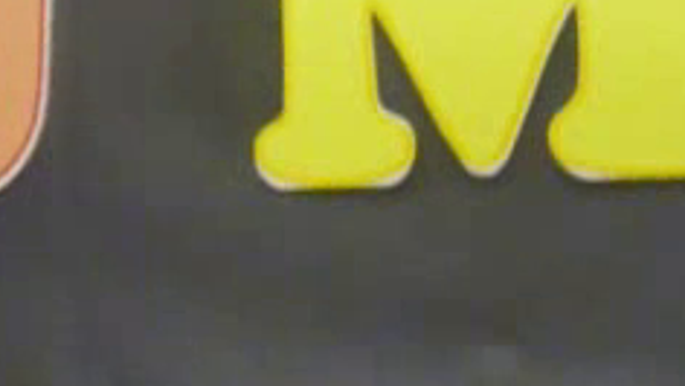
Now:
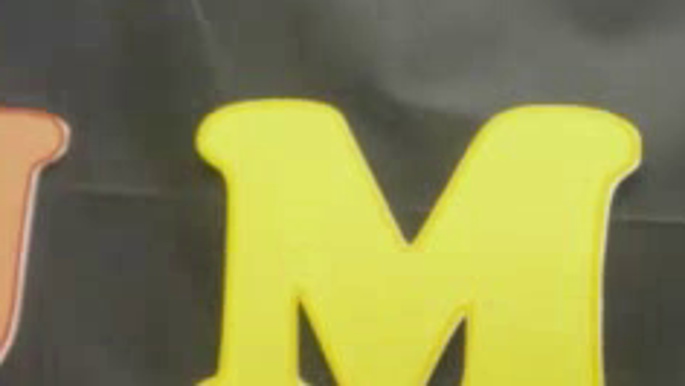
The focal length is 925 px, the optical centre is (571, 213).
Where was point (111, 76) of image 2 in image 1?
out of view
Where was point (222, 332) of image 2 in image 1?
[285, 63]
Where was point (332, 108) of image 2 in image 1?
out of view
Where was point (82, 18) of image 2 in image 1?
out of view
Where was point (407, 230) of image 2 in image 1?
out of view
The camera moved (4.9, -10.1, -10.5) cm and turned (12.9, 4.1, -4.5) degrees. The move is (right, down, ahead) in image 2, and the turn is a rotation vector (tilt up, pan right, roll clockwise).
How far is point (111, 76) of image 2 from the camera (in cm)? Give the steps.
In image 1: out of view, so can't triangulate
Depth: about 72.0 cm
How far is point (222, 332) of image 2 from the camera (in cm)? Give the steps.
In image 1: (285, 63)
Lens distortion: too large to triangulate
Depth: about 68.1 cm
